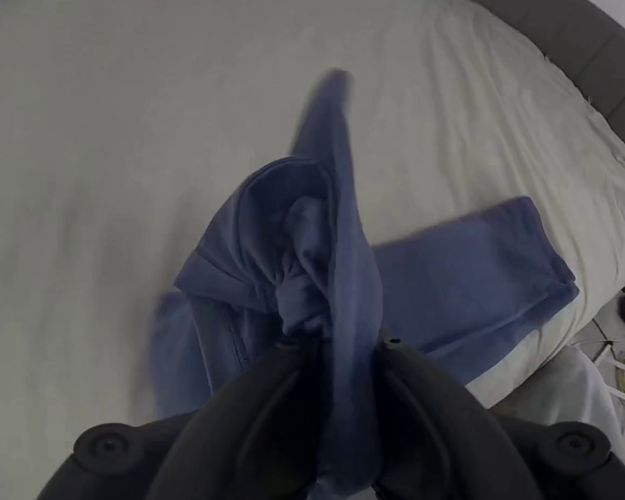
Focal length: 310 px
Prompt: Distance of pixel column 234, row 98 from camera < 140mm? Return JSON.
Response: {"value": false}

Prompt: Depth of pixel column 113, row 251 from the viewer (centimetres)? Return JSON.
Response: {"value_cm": 23.2}

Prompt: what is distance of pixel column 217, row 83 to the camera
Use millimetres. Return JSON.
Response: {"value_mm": 338}

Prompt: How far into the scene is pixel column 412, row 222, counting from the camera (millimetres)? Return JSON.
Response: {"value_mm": 311}

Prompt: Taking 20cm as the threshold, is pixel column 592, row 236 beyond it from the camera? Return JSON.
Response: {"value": true}

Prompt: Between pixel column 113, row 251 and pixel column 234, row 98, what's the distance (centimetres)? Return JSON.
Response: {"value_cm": 22.3}

